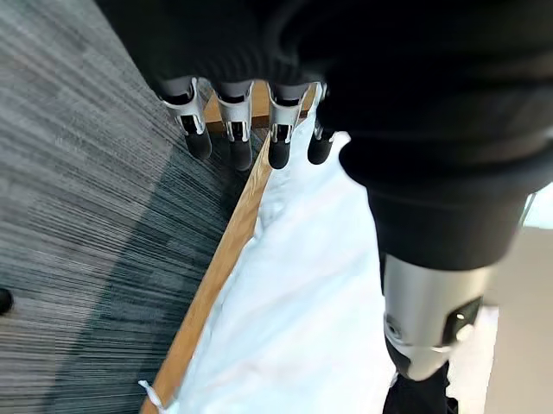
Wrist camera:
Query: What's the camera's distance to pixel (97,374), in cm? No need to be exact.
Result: It's roughly 67 centimeters from the lens.
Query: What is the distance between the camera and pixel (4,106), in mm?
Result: Somewhere near 471 millimeters.
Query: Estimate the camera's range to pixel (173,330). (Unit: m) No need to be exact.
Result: 0.81 meters from the camera.
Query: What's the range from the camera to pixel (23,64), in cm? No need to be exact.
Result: Roughly 48 centimeters from the viewpoint.
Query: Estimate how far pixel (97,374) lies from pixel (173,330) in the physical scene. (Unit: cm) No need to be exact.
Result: approx 20 centimeters
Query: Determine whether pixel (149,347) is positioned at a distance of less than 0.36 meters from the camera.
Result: no
